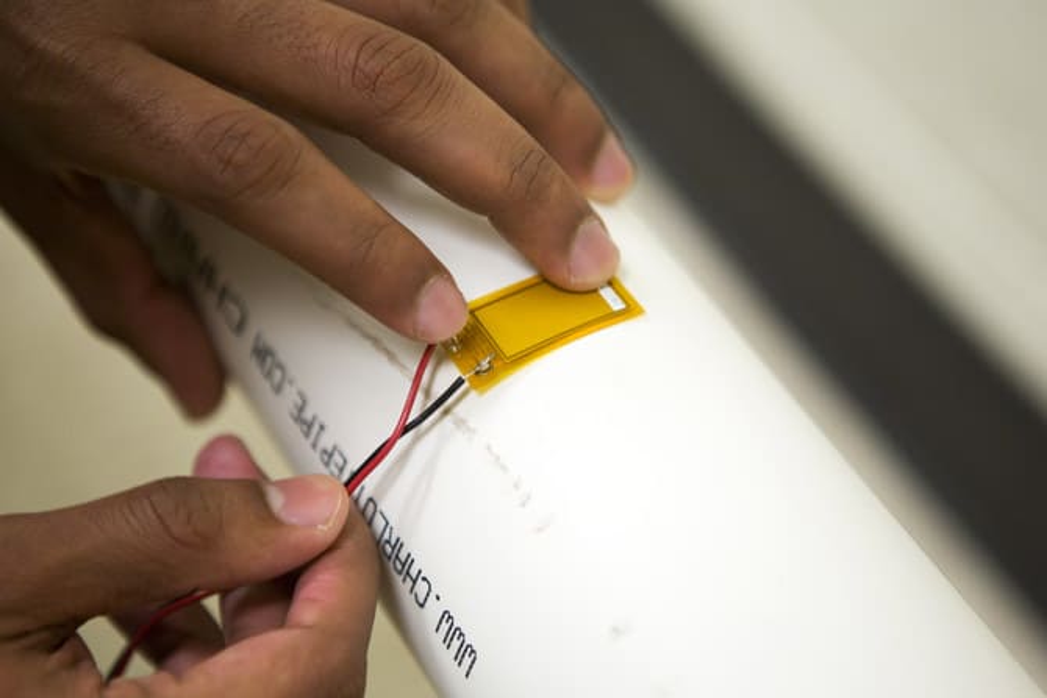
Tell me how far into the scene the yellow sensor patch at x=532, y=325 sits, measured from the camera. A rough figure will do. It's roughly 27cm from the lens.
Need depth of pixel x=378, y=481 from the camera. A rough figure will do. 27cm.
Given pixel x=971, y=89 and pixel x=96, y=144, return the one farther from the camera. Looks like pixel x=971, y=89.
